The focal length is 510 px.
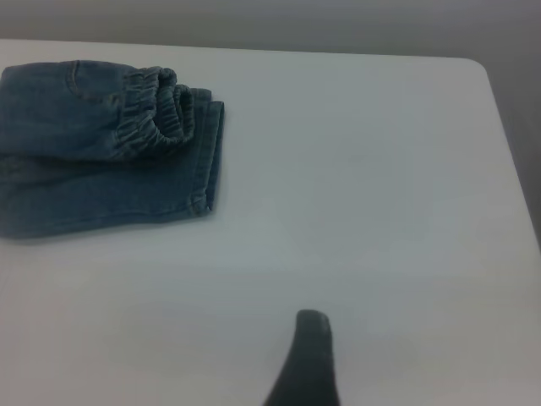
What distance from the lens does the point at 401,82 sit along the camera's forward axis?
0.724 meters

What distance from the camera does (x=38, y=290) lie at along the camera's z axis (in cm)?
51.4

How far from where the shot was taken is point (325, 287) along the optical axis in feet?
1.722

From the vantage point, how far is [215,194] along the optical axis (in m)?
0.595

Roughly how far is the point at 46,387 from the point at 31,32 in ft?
1.988

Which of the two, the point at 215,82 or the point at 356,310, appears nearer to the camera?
the point at 356,310

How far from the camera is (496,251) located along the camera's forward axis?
557 millimetres

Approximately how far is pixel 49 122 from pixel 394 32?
506 mm

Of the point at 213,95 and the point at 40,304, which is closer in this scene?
the point at 40,304

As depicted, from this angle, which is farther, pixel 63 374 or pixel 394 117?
pixel 394 117

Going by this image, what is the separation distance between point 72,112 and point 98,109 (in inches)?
1.24

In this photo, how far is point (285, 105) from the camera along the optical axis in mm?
693

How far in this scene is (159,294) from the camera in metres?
0.515

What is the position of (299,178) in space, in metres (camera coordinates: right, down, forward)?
(0.040, -0.035, 0.613)

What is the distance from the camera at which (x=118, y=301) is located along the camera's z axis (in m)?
0.509

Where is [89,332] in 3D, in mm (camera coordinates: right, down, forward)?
(-167, 118, 488)

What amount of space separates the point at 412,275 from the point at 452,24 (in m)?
0.424

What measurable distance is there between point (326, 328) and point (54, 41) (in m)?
0.593

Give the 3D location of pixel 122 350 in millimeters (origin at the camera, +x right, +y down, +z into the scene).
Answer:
(-133, 132, 479)

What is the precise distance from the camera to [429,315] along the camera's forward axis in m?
0.509

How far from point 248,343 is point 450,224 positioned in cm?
26.4
